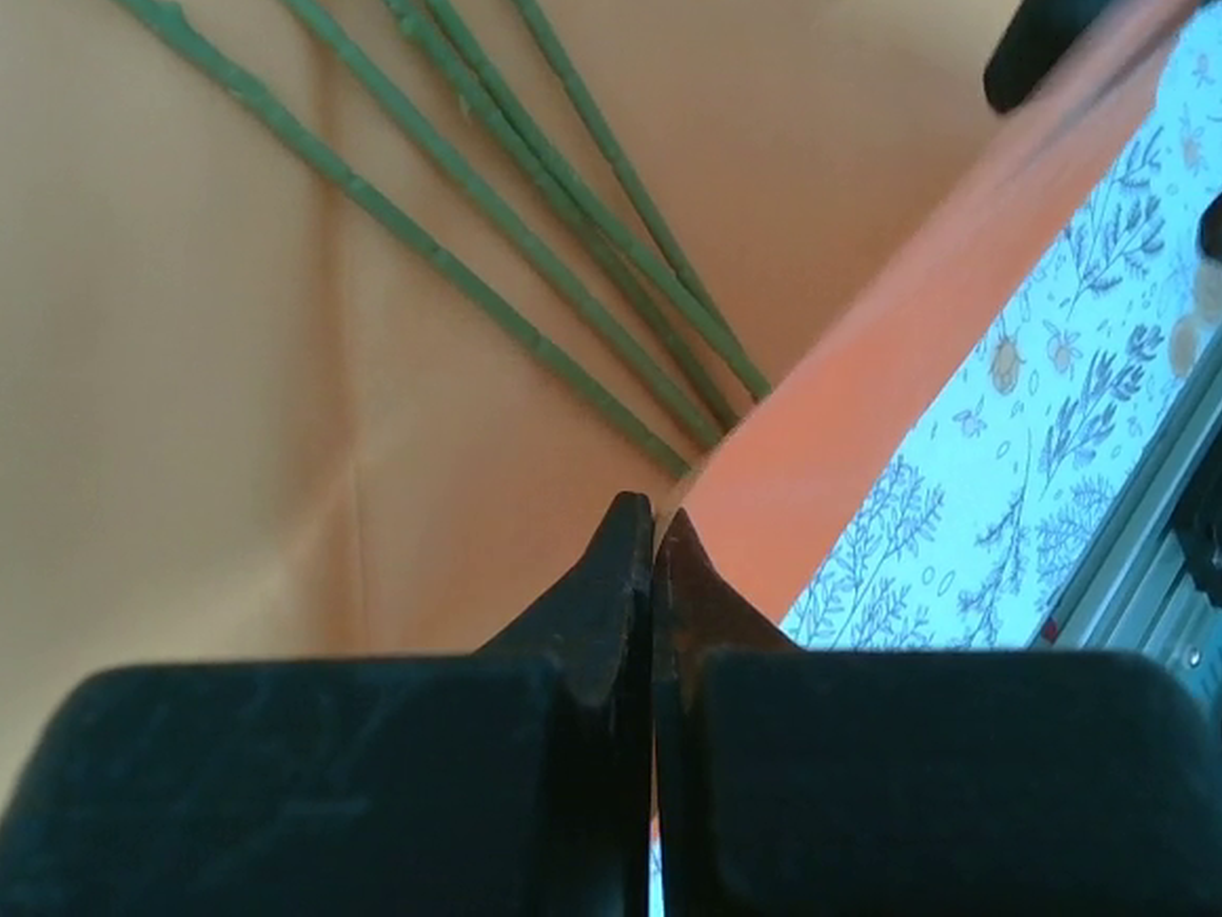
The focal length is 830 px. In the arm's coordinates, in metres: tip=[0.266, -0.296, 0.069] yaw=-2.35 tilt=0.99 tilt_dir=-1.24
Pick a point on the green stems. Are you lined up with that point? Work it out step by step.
Green stems: pixel (506, 140)
Going straight down, the gripper lands at: (516, 485)
Offset right in the image ≈ -0.004 m
Offset up in the image ≈ 0.081 m
Image right, in the arm's axes = (cos(yaw), sin(yaw)) = (cos(-2.35), sin(-2.35)) = (-0.703, -0.711)
Image up, in the arm's axes = (-sin(yaw), cos(yaw)) = (0.711, -0.703)
Move = offset right × image right + offset up × image up = -0.004 × (-0.703, -0.711) + 0.081 × (0.711, -0.703) = (0.060, -0.054) m
Goal = tip + move = (0.266, -0.296) + (0.060, -0.054) = (0.326, -0.350) m
Distance to move = √(0.060² + (-0.054)²) = 0.081 m
Lined up (within 0.02 m)? 0.081 ≥ 0.02, so no
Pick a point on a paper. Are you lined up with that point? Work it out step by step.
Paper: pixel (190, 433)
Going straight down, the gripper lands at: (516, 485)
Offset right in the image ≈ -0.068 m
Offset up in the image ≈ 0.015 m
Image right, in the arm's axes = (cos(yaw), sin(yaw)) = (cos(-2.35), sin(-2.35)) = (-0.703, -0.711)
Image up, in the arm's axes = (-sin(yaw), cos(yaw)) = (0.711, -0.703)
Move = offset right × image right + offset up × image up = -0.068 × (-0.703, -0.711) + 0.015 × (0.711, -0.703) = (0.058, 0.038) m
Goal = tip + move = (0.266, -0.296) + (0.058, 0.038) = (0.324, -0.258) m
Distance to move = √(0.058² + 0.038²) = 0.069 m
Lined up (within 0.02 m)? 0.069 ≥ 0.02, so no
